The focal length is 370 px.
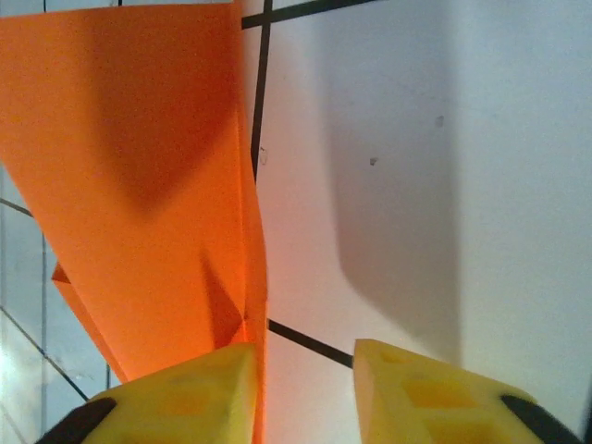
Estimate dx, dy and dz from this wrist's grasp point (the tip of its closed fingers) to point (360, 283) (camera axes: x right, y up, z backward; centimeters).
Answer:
(1.6, 1.8, -0.9)

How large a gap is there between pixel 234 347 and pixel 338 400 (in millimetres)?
43

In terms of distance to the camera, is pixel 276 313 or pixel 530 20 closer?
pixel 530 20

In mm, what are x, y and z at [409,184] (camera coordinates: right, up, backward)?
(29, 10, -92)

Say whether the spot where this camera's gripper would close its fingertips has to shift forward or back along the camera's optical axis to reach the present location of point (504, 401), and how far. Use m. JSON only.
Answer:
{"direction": "back", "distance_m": 0.032}

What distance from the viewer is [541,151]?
7.4cm

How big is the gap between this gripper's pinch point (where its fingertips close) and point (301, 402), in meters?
0.033

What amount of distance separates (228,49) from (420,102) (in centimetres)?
7.0

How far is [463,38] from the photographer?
82mm

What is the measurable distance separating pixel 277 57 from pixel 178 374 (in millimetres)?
95

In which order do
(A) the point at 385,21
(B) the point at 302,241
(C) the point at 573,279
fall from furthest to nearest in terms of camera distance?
1. (B) the point at 302,241
2. (A) the point at 385,21
3. (C) the point at 573,279

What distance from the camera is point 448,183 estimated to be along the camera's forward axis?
0.282ft

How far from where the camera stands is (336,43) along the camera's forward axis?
102 millimetres

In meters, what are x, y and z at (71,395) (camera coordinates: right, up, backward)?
(-0.148, -0.112, -0.240)

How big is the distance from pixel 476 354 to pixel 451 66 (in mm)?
67

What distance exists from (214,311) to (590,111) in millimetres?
113

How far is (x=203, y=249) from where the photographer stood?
12.1 cm

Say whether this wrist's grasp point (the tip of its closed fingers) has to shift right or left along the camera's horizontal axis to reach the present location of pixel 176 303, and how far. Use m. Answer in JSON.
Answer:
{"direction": "left", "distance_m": 0.041}

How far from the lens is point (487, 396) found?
0.063m

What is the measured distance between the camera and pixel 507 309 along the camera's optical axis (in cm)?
8.0

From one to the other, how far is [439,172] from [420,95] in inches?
0.77

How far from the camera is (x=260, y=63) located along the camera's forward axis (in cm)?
12.0

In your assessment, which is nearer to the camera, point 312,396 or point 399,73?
point 399,73

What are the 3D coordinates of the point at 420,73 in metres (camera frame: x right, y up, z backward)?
(0.030, 0.037, -0.088)

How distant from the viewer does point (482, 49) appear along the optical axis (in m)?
0.080

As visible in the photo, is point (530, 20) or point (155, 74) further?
point (155, 74)

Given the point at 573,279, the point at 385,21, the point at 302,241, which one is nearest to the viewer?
the point at 573,279
